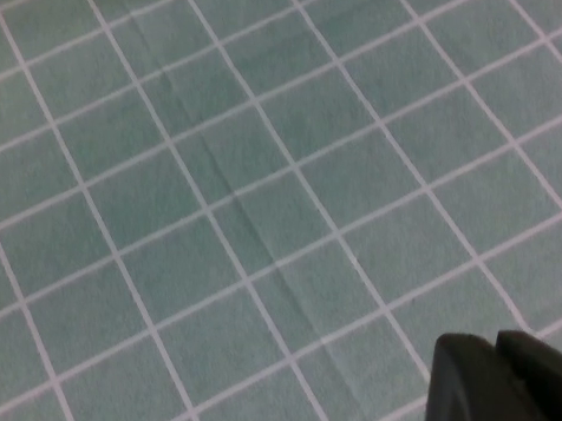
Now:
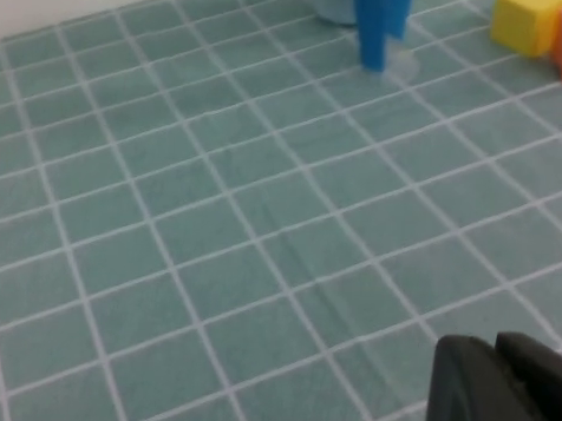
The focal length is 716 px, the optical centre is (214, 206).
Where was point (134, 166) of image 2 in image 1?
[53, 102]
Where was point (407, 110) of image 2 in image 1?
[373, 2]
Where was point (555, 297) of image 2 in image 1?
[527, 275]
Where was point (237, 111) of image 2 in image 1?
[172, 8]
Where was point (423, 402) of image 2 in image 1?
[391, 415]
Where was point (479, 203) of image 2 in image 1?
[452, 145]
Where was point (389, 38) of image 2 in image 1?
out of view
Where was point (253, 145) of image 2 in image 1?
[193, 64]
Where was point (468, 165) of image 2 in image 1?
[441, 89]
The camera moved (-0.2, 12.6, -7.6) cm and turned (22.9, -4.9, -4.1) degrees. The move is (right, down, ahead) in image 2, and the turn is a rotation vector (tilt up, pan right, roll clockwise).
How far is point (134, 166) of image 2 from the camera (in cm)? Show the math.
Match in image 1: (53, 102)
Lens distortion: small
Without the rotation = (53, 102) rotated by (-22.9, 4.9, 4.1) degrees = (112, 383)
Shift in y = 383 - 166 = 217 px
Pixels from centre = 383 - 206 = 177 px
Depth = (focal length · move down - pixels from centre · move ahead) / shift = (716 · 12.6 - 177 · (-7.6)) / 217 = (9021.6 - (-1345.2)) / 217 = 10366.8 / 217 = 47.8 cm
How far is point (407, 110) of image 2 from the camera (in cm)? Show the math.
Match in image 1: (373, 2)
Lens distortion: small
Without the rotation = (373, 2) rotated by (-22.9, 4.9, 4.1) degrees = (438, 307)
Shift in y = 307 - 110 = 197 px
Pixels from centre = 307 - 206 = 101 px
Depth = (focal length · move down - pixels from centre · move ahead) / shift = (716 · 12.6 - 101 · (-7.6)) / 197 = (9021.6 - (-767.6)) / 197 = 9789.2 / 197 = 49.7 cm
